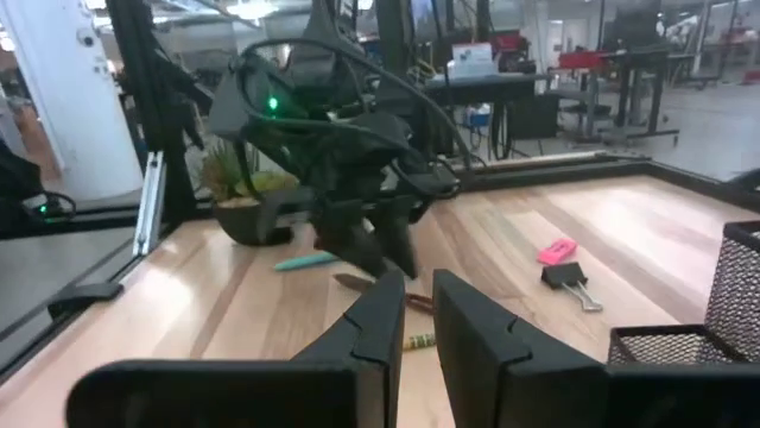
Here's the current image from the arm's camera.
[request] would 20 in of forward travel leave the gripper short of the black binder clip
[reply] Nope.
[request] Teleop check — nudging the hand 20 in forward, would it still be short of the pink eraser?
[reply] Nope.
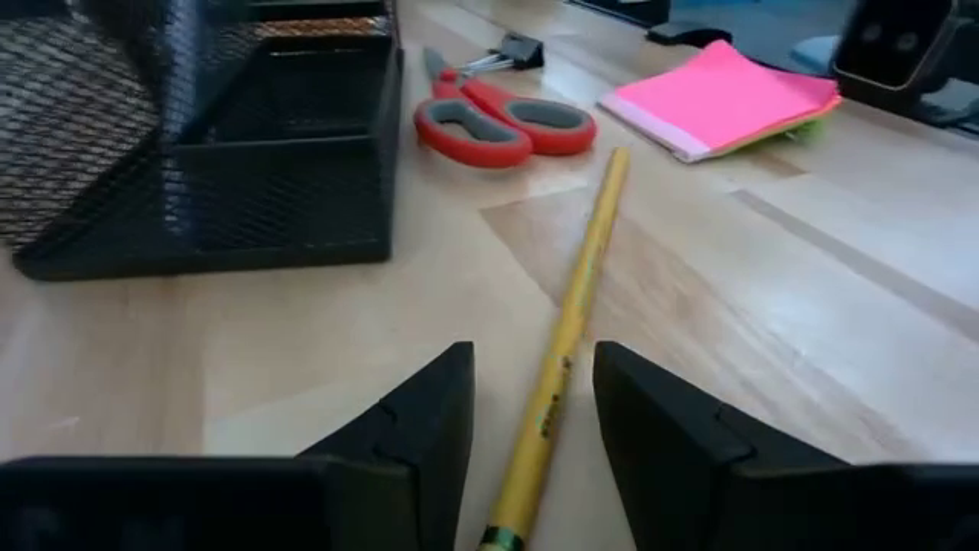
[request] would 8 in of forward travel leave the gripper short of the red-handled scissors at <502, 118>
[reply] Nope.
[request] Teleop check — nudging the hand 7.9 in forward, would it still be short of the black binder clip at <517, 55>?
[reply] Yep.
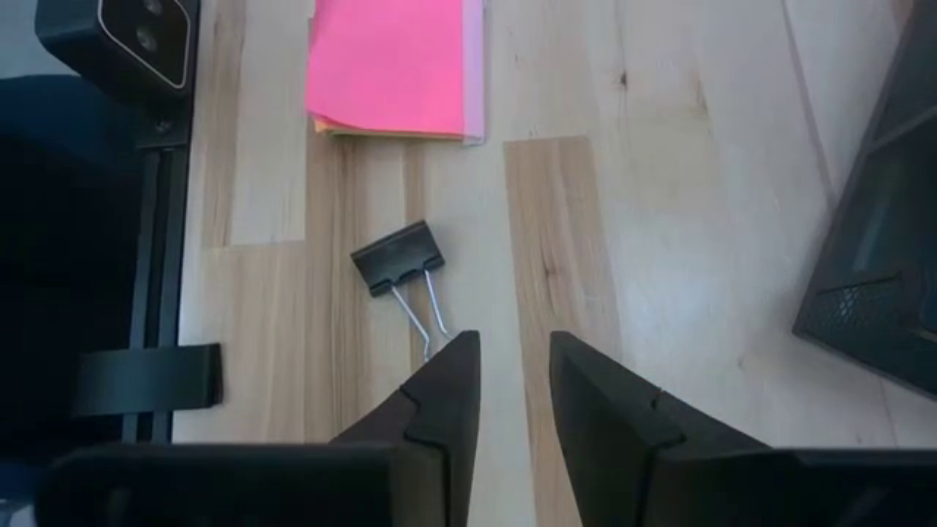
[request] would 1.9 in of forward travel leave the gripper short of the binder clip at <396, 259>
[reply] Yep.
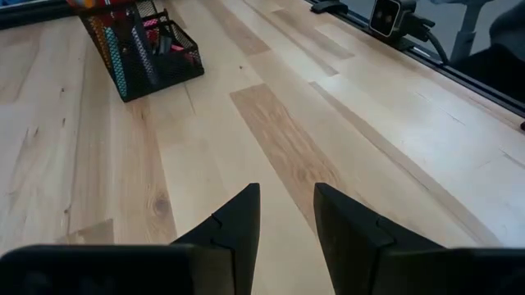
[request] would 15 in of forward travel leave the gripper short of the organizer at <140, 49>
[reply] Nope.
